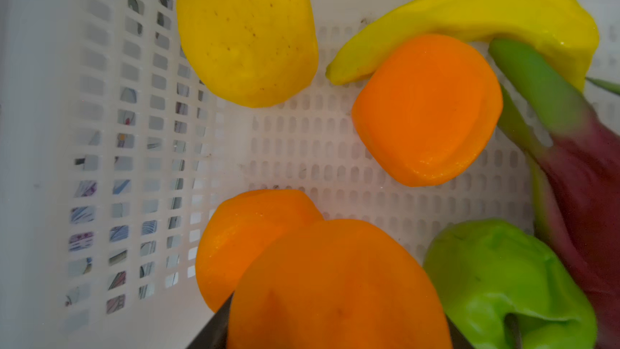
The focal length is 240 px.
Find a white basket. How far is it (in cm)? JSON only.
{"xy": [138, 137], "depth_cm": 12.0}
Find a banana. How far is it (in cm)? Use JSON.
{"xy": [474, 13], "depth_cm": 13.4}
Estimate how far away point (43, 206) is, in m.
0.090
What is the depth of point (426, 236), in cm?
16.4
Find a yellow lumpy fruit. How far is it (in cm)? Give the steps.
Location: (245, 28)
Opposite edges: (180, 38), (313, 17)
Size in pixels = sqrt((313 - 180)**2 + (38 - 17)**2) = 135 px
Actual size ~ 6.4 cm
Distance = focal length * actual size / size in pixels = 240 * 6.4 / 135 = 11.4 cm
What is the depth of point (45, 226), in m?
0.090
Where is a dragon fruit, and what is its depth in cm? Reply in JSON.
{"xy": [617, 232], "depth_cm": 9.8}
